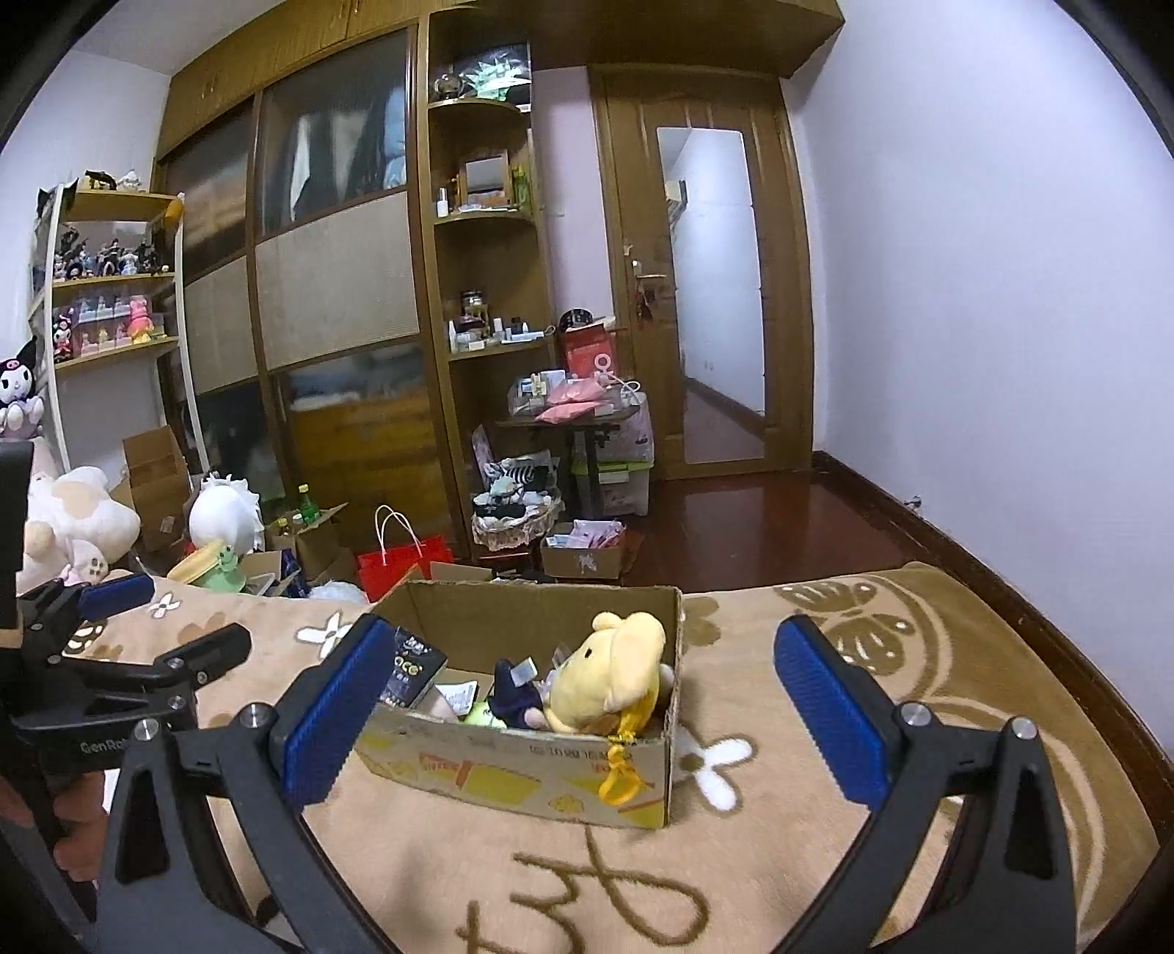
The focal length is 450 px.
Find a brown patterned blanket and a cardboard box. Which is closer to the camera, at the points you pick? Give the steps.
Brown patterned blanket: at (760, 829), depth: about 21.1 cm
Cardboard box: at (560, 561), depth: about 131.7 cm
Compare the depths: 21.1 < 131.7
Closer: brown patterned blanket
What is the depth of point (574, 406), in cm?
119.3
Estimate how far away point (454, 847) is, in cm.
22.4
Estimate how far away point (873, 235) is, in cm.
124.1
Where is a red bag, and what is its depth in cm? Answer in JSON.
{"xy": [385, 568], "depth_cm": 93.3}
